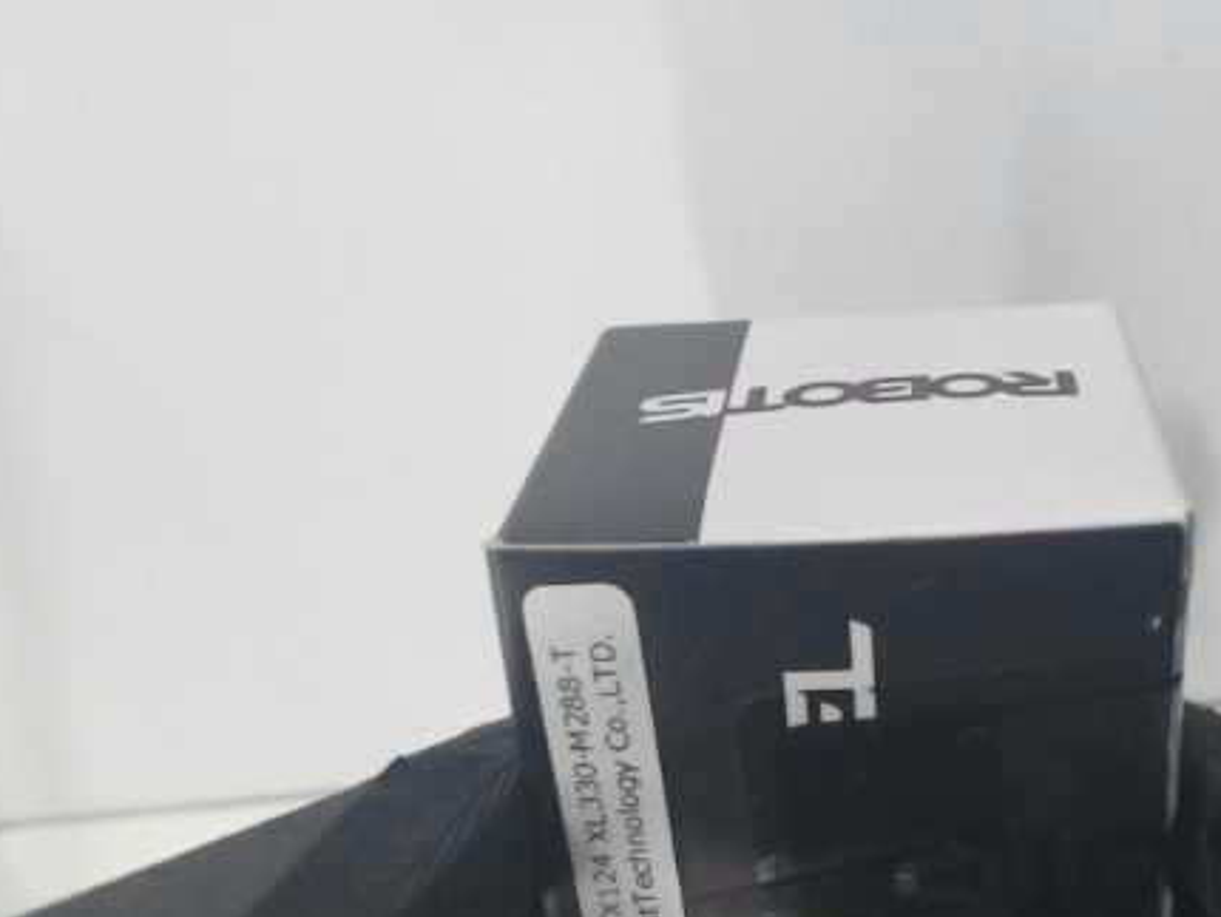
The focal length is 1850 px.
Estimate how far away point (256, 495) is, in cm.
20.8
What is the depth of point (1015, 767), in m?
0.127
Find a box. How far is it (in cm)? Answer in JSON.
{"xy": [839, 574], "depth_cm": 11.9}
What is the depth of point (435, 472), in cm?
20.6
